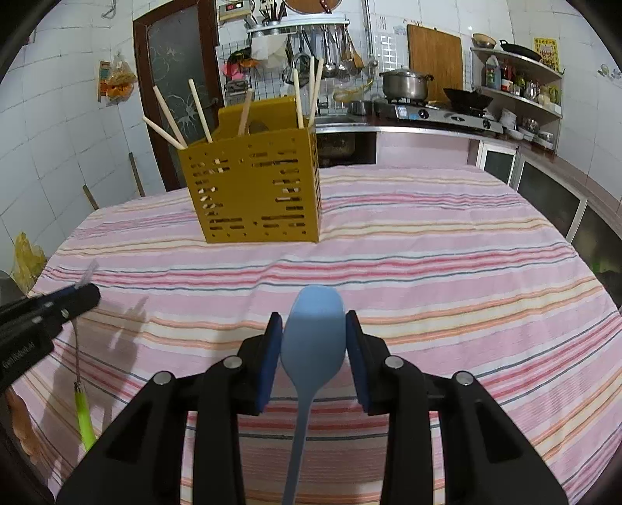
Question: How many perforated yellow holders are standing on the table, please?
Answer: There is one perforated yellow holder on the table.

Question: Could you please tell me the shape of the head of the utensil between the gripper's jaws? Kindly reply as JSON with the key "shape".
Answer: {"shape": "oval"}

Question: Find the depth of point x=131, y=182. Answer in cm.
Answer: 139.4 cm

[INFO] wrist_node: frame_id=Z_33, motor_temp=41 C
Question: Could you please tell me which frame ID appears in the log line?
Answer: The frame ID is Z_33.

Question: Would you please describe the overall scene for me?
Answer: This is a kitchen with white tiled walls, where a table covered in a striped cloth fills the foreground and a yellow holder with sticks in it stands on top. A gripper is positioned around a blue spoon at the front. Behind the table there is a counter with a stove and a metal pot, along with hanging utensils and corner shelves.

